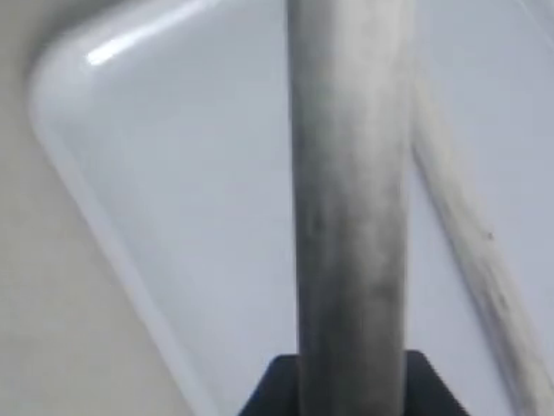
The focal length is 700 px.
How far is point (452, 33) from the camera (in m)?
0.278
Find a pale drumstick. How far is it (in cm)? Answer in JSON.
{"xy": [504, 321], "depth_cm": 24.9}
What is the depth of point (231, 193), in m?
0.263
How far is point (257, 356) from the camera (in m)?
0.253
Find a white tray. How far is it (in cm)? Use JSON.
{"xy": [160, 100], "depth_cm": 26.9}
